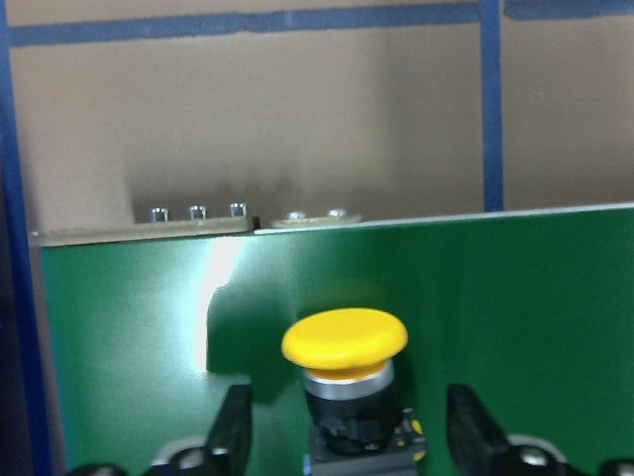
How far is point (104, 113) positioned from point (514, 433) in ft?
0.77

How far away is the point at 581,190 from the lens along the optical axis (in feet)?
0.77

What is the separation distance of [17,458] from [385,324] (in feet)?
0.74

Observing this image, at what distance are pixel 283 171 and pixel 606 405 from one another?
6.77 inches

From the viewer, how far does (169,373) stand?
18.0 centimetres

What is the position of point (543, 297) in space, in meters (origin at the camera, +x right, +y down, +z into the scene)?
(0.084, 0.023, 0.179)

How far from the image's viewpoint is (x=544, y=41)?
0.22 m

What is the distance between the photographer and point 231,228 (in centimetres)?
17.9

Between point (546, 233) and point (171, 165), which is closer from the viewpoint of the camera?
point (546, 233)

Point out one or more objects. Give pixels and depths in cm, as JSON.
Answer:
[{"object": "yellow-capped button", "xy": [345, 338], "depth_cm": 15.1}]

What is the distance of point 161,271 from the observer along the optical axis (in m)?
0.17

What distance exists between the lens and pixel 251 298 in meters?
0.18

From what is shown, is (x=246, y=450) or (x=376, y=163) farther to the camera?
(x=376, y=163)

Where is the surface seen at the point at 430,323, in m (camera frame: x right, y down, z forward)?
(0.041, 0.033, 0.180)

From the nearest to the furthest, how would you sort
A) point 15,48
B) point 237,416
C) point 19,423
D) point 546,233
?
point 237,416, point 546,233, point 15,48, point 19,423

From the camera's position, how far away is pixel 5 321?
9.40 inches

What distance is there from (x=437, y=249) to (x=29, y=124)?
0.20 meters

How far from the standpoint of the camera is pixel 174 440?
180mm
